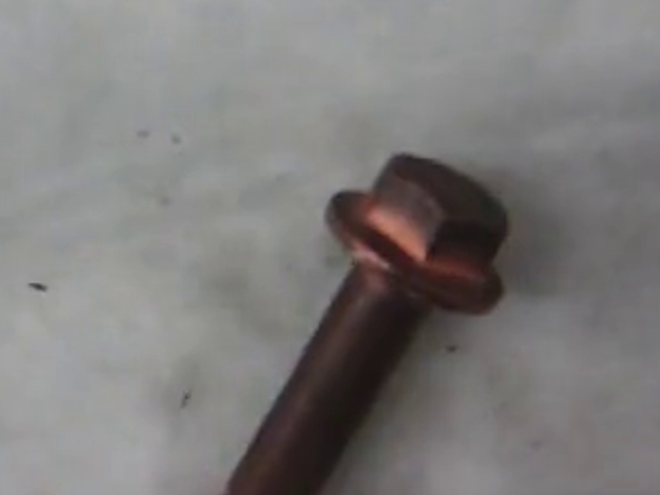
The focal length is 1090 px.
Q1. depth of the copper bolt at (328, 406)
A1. 4.6 in.

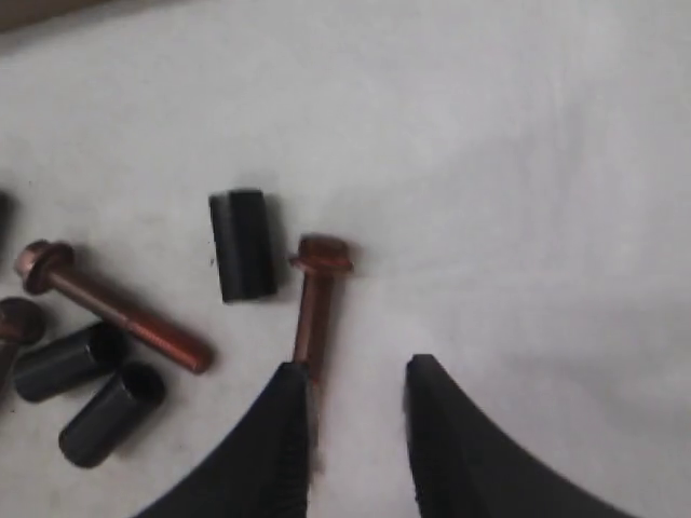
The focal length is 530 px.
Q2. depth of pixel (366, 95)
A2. 7.1 in.

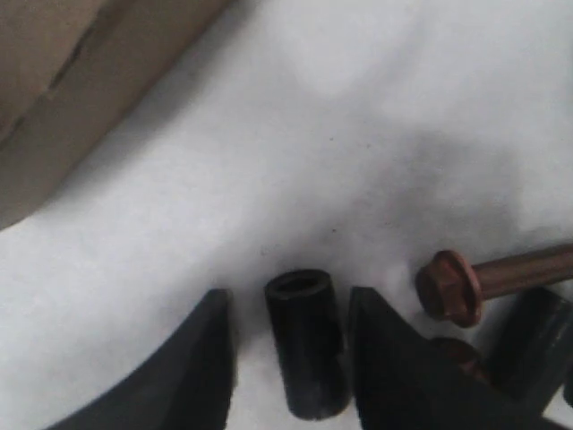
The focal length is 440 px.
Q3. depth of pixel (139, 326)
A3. 4.7 in.

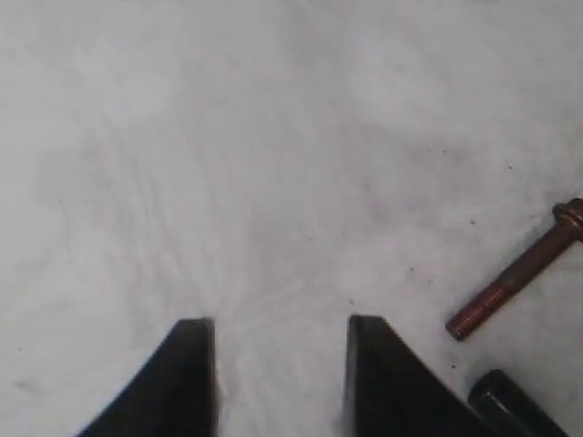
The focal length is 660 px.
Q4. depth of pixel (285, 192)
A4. 10.6 in.

